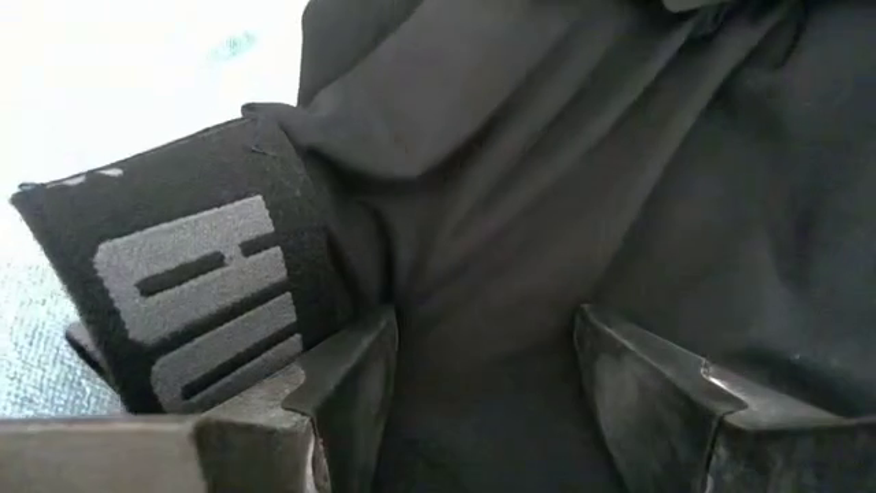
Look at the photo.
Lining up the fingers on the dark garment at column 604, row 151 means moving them 3.1 cm to the right and 4.1 cm up.
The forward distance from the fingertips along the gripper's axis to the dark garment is 1.7 cm.
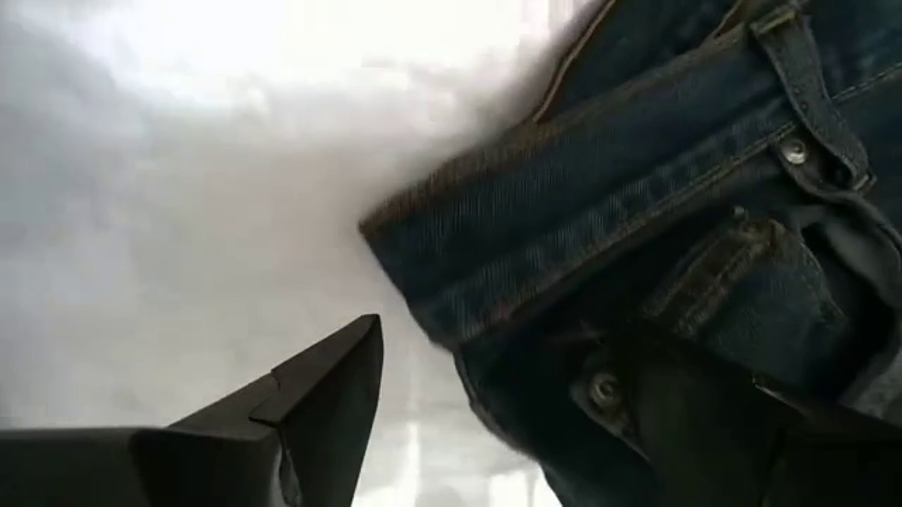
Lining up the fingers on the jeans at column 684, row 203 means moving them 5.3 cm to the right and 2.7 cm up.
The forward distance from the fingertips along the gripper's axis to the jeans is 2.6 cm.
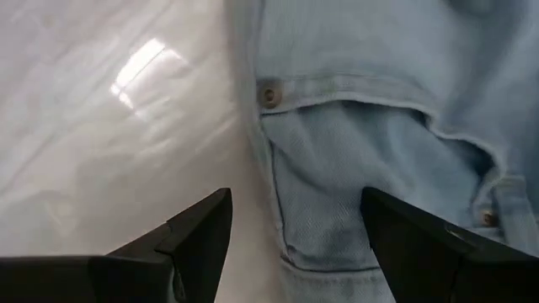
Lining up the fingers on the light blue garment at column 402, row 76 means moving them 4.7 cm to the right and 4.7 cm up.
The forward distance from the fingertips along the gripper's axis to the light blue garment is 2.5 cm.
